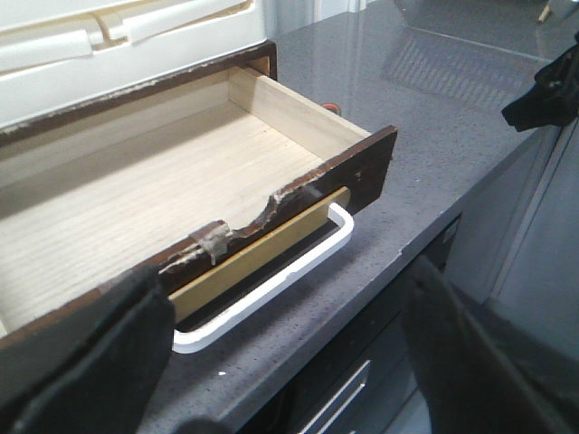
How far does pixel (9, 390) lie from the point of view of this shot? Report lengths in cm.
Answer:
6.1
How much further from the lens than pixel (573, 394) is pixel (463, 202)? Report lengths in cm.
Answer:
53.7
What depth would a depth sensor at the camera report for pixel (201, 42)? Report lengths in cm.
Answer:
40.7
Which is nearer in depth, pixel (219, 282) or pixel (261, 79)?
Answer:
pixel (219, 282)
